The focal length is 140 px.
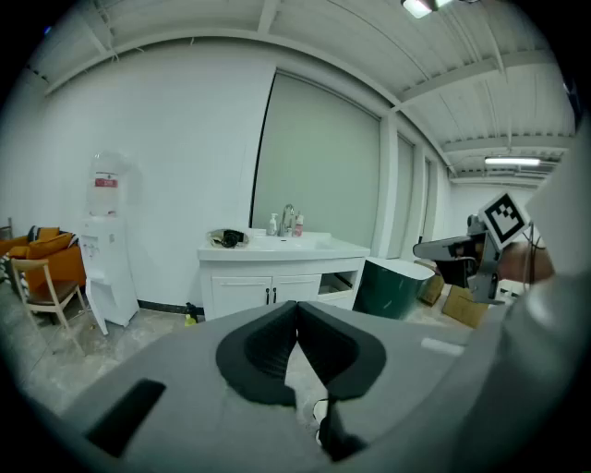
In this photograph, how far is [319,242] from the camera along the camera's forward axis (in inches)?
45.24

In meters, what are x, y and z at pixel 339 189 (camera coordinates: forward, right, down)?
(1.473, 0.474, -0.494)

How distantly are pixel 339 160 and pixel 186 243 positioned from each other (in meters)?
1.679

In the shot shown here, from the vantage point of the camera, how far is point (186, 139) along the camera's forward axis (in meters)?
0.778

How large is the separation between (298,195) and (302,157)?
0.386 m

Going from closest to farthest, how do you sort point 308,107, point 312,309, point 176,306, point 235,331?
point 235,331 → point 312,309 → point 176,306 → point 308,107

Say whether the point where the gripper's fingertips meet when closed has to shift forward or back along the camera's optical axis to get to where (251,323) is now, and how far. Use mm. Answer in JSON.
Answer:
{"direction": "back", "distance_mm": 39}

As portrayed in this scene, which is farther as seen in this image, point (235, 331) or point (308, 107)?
point (308, 107)

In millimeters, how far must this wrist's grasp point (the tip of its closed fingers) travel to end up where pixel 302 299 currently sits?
761

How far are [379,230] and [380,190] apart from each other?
1.811 feet

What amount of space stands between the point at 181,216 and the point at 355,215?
5.721ft

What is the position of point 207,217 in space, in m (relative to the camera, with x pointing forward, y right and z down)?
(0.937, -0.668, -0.125)

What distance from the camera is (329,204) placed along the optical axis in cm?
145.1

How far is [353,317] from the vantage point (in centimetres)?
7.7

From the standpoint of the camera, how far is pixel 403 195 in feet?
6.401

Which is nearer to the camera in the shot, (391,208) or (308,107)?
(308,107)

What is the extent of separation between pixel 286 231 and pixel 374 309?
1146 mm

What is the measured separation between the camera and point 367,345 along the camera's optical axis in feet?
0.159

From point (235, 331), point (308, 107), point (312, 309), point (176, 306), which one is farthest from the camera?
point (308, 107)

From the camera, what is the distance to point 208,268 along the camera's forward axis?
565 millimetres

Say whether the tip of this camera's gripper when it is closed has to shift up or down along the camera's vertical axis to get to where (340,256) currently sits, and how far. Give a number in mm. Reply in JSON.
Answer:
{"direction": "down", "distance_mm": 81}

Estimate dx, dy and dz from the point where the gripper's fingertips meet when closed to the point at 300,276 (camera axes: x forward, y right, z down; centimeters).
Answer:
(63.9, 1.4, 18.1)

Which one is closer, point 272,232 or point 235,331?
point 235,331

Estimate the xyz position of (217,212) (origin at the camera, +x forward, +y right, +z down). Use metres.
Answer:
(0.958, -0.593, -0.160)

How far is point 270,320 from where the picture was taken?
0.077 m

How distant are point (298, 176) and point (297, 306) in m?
1.337

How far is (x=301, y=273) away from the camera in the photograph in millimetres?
747
